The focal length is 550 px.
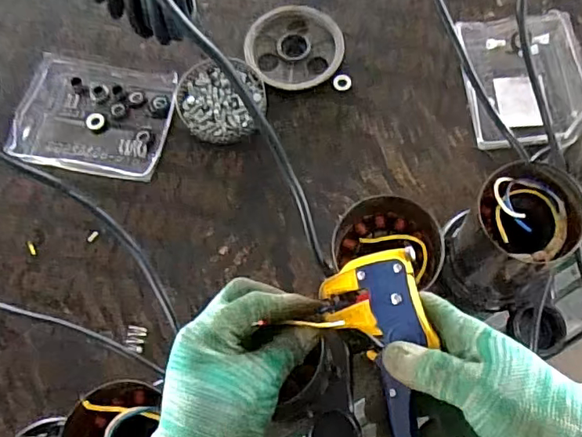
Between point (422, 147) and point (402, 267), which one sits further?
point (422, 147)

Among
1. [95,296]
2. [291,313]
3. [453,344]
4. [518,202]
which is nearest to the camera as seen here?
[453,344]

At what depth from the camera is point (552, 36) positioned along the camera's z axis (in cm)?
67.3

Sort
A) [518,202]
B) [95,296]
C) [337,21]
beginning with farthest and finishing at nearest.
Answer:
[337,21], [95,296], [518,202]

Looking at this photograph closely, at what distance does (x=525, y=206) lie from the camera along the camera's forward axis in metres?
0.49

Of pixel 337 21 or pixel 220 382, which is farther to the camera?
pixel 337 21

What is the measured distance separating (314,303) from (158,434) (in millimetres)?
131

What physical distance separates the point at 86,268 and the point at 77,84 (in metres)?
0.24

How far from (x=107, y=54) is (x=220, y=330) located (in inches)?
20.32

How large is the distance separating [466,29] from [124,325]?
1.776ft

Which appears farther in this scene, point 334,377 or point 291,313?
point 334,377

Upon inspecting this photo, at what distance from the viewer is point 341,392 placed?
0.54 m

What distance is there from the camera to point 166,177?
0.67 meters

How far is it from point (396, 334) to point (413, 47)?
464mm

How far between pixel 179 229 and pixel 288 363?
1.066 feet

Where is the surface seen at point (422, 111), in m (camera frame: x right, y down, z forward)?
(0.163, -0.131, 0.671)

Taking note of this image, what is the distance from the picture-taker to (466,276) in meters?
0.56

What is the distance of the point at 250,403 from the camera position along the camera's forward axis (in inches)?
13.48

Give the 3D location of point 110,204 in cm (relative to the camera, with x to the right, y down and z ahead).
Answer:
(-21.0, -1.5, 66.7)

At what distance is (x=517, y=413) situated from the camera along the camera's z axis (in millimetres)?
287

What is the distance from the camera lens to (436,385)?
313 mm

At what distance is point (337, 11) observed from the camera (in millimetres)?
730

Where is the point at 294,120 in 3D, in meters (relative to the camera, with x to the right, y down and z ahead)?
(0.005, -0.120, 0.682)
